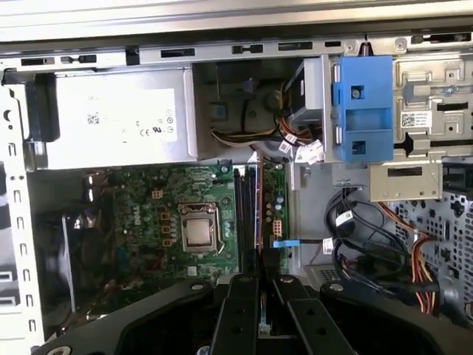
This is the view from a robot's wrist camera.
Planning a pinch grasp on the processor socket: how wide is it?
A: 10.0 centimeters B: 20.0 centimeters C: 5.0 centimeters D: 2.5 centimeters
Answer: C: 5.0 centimeters
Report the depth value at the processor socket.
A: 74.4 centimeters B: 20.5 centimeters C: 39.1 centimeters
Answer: C: 39.1 centimeters
